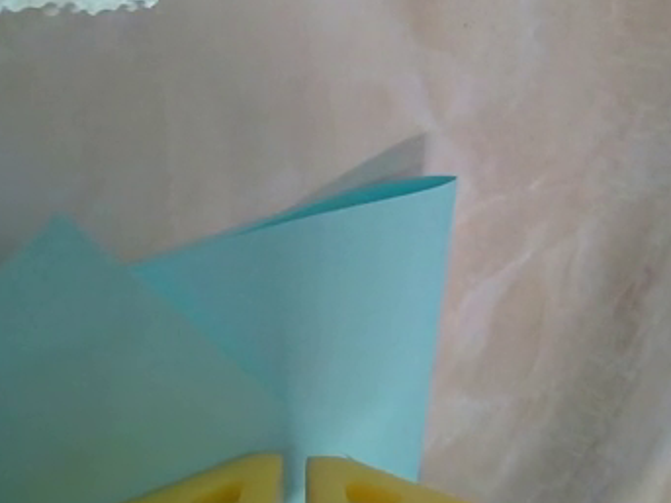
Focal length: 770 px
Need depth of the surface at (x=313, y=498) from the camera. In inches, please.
about 3.1 inches
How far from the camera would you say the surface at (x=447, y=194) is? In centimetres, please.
about 10.3 centimetres
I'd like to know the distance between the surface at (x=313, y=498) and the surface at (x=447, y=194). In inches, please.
about 1.7 inches
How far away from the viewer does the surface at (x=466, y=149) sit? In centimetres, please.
about 10.5 centimetres
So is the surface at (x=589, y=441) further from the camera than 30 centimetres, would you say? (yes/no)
no
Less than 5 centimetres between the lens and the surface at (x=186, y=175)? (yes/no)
no
